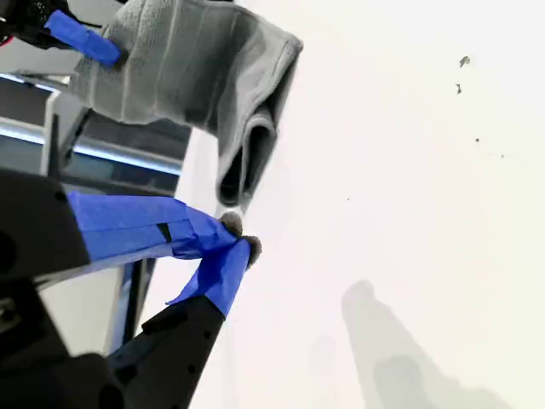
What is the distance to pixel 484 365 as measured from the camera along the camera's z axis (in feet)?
0.332

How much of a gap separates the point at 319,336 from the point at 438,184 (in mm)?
88

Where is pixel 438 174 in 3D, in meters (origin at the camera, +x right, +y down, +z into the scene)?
(0.053, -0.010, 0.126)

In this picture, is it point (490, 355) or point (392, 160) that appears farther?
point (392, 160)

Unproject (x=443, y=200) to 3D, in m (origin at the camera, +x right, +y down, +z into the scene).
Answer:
(0.053, -0.001, 0.123)

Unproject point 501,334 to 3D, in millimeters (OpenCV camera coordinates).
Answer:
(57, 33, 98)

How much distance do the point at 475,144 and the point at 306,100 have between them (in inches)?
5.17

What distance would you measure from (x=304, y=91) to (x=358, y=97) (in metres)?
0.066

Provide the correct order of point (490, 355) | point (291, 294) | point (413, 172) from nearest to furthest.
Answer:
point (490, 355), point (413, 172), point (291, 294)

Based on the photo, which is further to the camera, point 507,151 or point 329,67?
point 329,67

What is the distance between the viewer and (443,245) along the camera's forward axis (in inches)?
4.71

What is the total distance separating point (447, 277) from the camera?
116 millimetres

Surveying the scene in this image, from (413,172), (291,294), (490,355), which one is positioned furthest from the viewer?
(291,294)

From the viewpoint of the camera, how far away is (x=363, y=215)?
0.159 m

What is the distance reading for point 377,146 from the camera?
0.521 ft

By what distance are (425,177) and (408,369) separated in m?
0.063

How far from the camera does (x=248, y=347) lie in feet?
0.800

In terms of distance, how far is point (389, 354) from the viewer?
13.3 cm

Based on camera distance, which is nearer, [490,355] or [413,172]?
[490,355]

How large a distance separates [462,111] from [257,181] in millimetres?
176

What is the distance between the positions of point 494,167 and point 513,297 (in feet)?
0.117

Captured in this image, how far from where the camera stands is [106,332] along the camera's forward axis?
292.5cm

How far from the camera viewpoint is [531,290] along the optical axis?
0.306 ft
